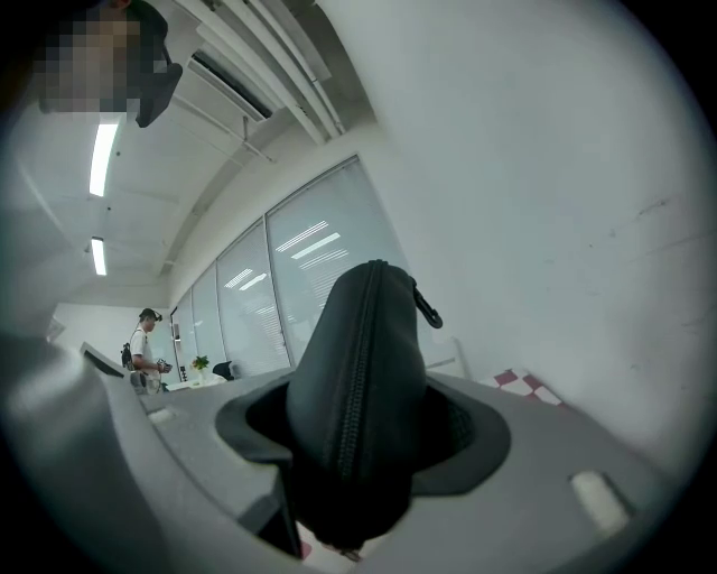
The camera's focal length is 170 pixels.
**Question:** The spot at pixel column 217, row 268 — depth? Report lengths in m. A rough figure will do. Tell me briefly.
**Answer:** Approximately 1.8 m.

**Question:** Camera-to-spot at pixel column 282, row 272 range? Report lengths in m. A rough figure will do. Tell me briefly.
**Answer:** Roughly 1.4 m from the viewpoint.

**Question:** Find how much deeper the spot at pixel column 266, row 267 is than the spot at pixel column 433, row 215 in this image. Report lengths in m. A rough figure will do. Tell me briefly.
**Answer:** It's 0.5 m deeper.

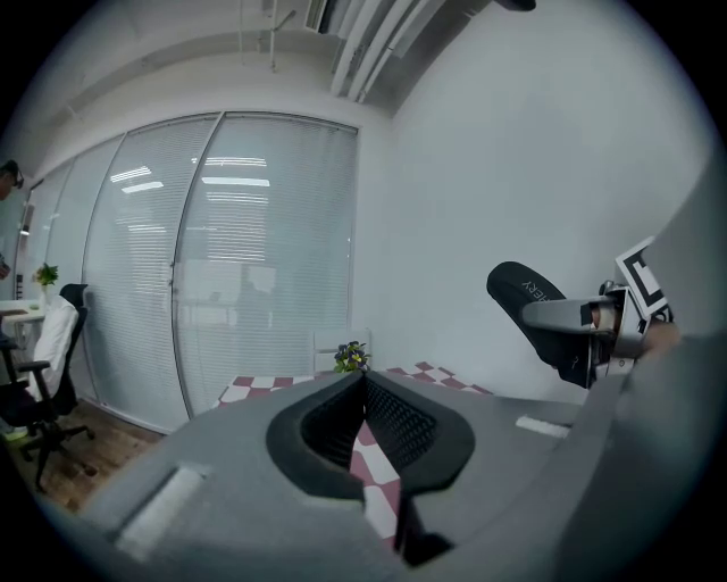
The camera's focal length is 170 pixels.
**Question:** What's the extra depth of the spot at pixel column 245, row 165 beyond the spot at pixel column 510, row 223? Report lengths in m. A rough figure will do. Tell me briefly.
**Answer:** Depth difference is 0.4 m.

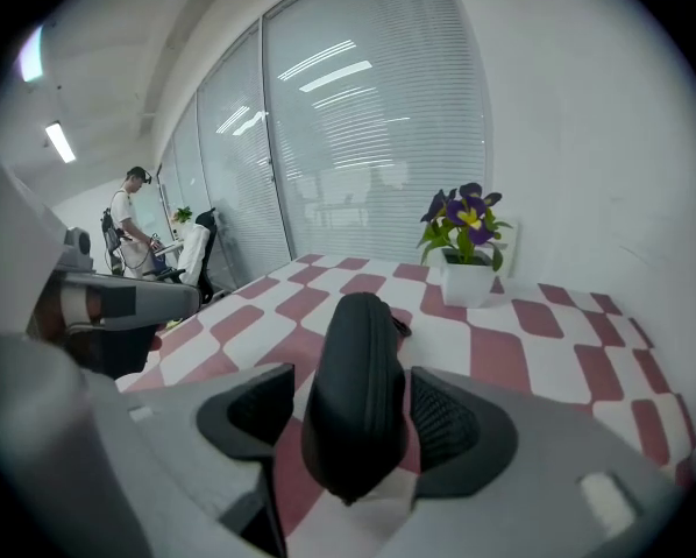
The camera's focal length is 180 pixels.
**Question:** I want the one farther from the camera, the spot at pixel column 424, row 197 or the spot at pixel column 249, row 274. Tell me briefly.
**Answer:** The spot at pixel column 249, row 274 is further away.

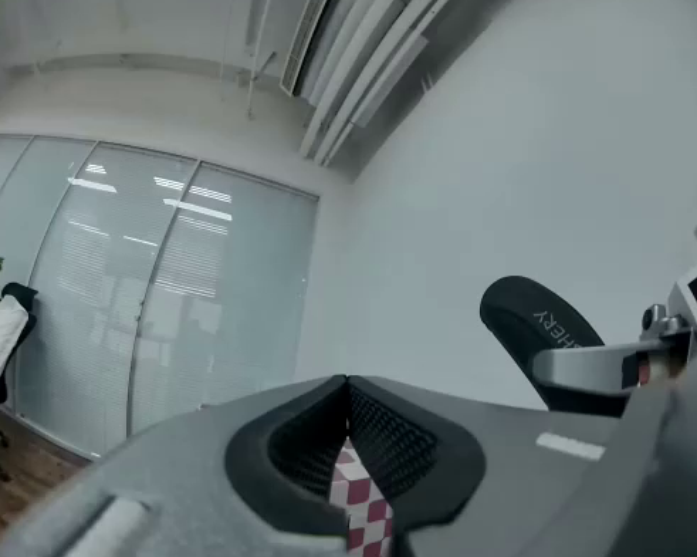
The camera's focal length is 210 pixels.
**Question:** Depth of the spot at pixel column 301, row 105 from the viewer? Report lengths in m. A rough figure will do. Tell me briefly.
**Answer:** The depth is 2.0 m.

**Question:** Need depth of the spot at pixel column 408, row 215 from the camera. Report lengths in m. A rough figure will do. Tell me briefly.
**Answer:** Approximately 1.1 m.

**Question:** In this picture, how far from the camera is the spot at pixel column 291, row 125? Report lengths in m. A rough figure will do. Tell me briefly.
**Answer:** 1.9 m, roughly.

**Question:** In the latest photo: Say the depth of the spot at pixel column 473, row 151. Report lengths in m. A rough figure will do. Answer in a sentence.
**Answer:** The spot at pixel column 473, row 151 sits about 0.7 m away.

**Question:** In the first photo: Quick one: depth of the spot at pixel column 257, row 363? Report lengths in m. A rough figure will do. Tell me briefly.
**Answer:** Roughly 1.4 m.

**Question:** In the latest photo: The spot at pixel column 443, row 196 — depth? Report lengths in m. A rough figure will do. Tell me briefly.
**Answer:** 0.9 m from the camera.

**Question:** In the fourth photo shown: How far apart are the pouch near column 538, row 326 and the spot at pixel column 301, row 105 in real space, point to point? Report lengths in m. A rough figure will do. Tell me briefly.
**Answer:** The distance is about 2.8 m.

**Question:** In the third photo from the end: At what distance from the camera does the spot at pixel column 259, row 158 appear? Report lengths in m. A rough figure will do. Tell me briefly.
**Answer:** Maybe 0.8 m.

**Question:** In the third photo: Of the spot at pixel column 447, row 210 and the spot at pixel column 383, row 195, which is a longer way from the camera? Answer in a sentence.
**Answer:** The spot at pixel column 383, row 195 is the more distant one.

